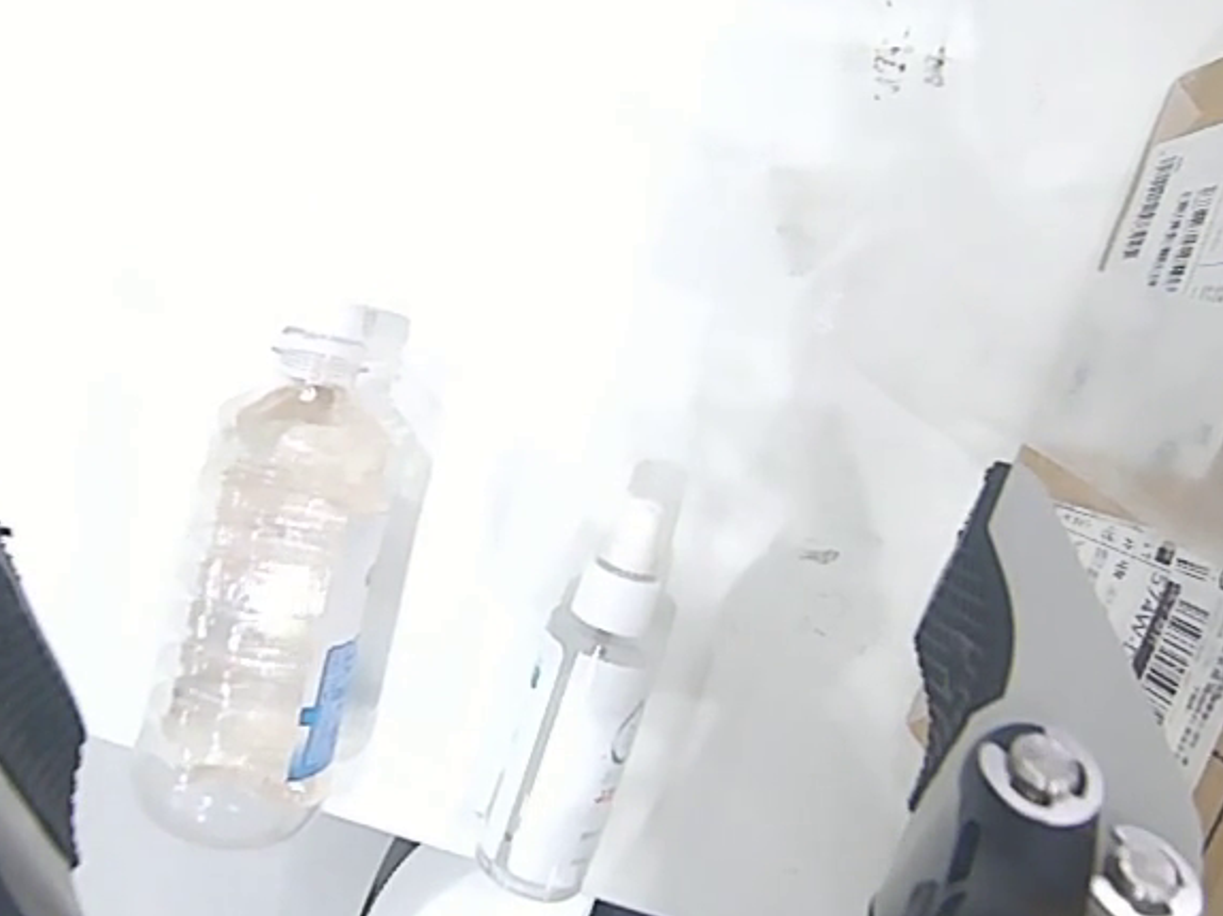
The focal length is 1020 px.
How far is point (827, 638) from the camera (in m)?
0.359
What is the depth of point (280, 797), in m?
0.326
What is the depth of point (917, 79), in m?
0.331
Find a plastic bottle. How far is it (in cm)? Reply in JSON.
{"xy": [243, 723], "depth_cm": 33.1}
